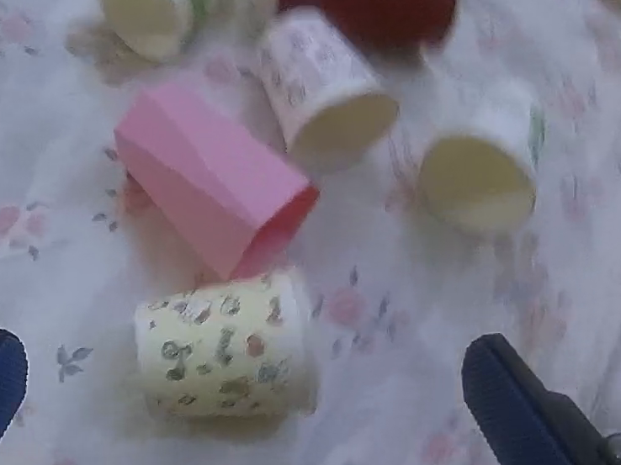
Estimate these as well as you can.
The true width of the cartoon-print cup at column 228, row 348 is 7.5 centimeters.
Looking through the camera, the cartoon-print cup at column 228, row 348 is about 21.6 centimeters away.
